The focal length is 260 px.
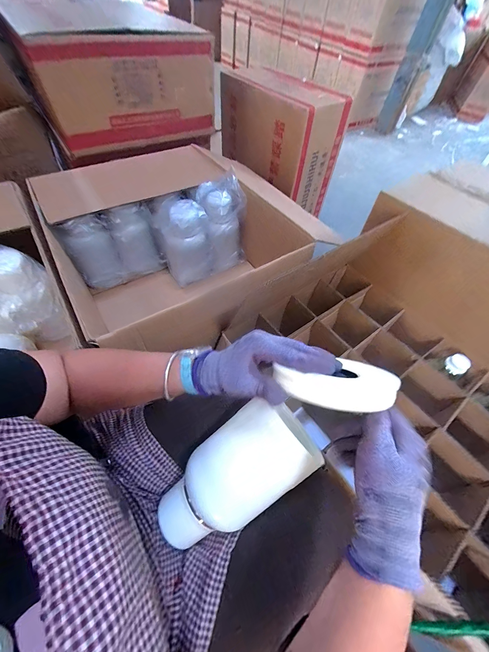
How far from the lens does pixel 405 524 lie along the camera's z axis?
0.693 feet

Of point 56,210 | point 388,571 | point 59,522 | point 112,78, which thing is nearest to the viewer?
point 59,522

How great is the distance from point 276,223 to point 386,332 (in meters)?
0.510

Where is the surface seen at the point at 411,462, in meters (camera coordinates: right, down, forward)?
(0.151, 0.123, 0.233)

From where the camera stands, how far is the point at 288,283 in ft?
2.080

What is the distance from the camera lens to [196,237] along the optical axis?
0.767 metres

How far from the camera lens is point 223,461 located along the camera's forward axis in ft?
1.162

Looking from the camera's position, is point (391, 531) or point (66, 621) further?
point (391, 531)

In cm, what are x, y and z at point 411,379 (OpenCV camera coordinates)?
(42.4, 13.5, 65.4)

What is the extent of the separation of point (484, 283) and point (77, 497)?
797mm

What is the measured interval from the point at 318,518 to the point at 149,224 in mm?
825

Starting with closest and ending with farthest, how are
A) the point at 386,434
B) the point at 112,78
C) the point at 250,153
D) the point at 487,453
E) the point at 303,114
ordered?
1. the point at 386,434
2. the point at 487,453
3. the point at 112,78
4. the point at 303,114
5. the point at 250,153

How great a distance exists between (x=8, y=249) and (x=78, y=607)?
0.674 metres

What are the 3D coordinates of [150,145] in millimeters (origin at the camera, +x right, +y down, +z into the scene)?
(-343, -661, 945)

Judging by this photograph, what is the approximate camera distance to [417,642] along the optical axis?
56.8 cm

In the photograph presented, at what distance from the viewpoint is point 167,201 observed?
752mm

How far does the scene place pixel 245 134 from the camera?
120.7 centimetres

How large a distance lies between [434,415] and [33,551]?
739mm

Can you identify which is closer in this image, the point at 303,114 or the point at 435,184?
the point at 435,184

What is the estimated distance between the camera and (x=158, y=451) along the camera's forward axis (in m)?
0.408

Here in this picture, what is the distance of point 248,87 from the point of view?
1.032m

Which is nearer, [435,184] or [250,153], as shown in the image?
[435,184]

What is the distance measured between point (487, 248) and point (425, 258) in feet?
0.355
